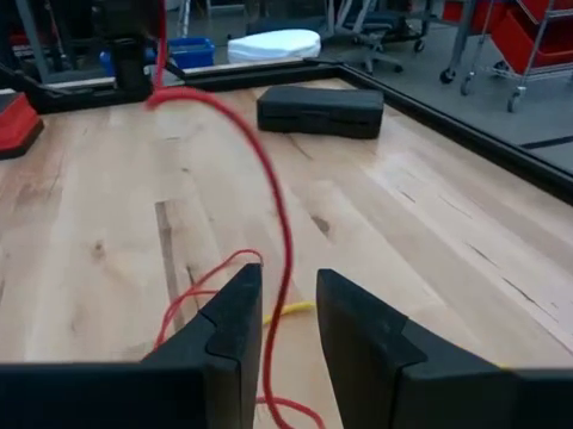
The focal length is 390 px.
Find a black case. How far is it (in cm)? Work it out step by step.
Location: (313, 111)
Edges: (257, 105), (381, 115)
Size in the image = √((381 - 257)² + (115 - 105)²) = 124 px
True size ≈ 15.6 cm
Depth = focal length × true size / size in the image = 390 × 15.6 / 124 = 49.1 cm
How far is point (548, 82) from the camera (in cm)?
300.2
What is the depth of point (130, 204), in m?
0.38
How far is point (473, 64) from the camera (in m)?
2.94
